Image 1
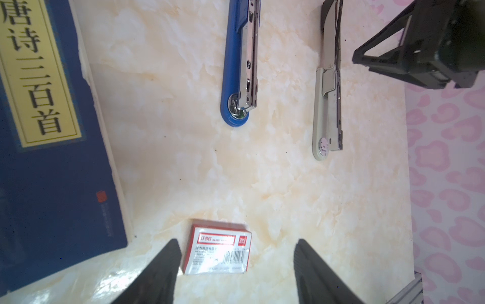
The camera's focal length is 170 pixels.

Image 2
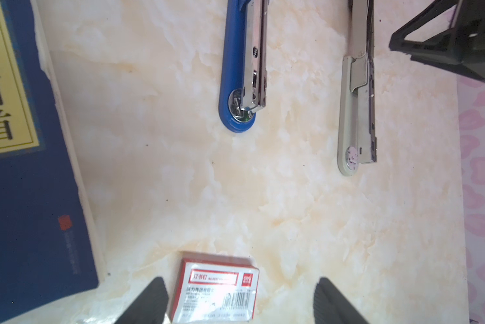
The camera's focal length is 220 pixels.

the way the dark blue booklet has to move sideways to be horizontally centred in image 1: right.
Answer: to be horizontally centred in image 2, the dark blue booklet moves right.
